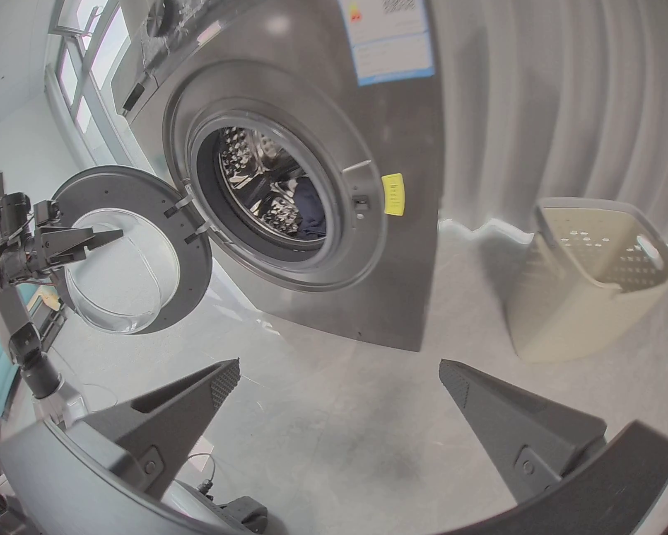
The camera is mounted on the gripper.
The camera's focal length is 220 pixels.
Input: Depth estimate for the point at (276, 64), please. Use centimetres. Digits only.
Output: 16.2
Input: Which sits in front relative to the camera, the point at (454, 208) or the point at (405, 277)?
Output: point at (405, 277)
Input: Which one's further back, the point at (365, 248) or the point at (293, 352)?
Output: point at (293, 352)
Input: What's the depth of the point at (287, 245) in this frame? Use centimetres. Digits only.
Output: 50.1
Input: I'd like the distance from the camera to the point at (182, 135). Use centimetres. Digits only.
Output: 28.7
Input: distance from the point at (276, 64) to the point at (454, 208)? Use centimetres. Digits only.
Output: 82.0
